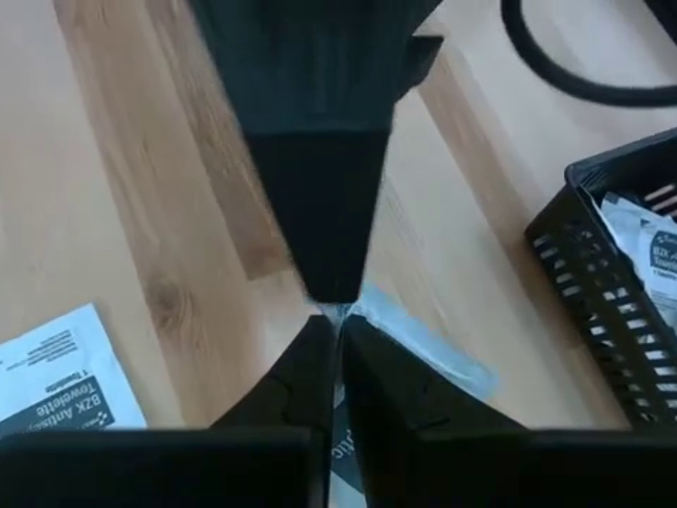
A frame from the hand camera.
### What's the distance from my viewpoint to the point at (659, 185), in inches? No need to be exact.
11 in.

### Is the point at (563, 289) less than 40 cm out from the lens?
Yes.

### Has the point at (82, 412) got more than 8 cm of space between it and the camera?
Yes.

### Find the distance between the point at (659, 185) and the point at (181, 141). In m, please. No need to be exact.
0.26 m.

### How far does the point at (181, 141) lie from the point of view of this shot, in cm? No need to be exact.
21 cm.

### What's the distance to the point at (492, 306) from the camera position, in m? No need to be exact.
0.23 m.

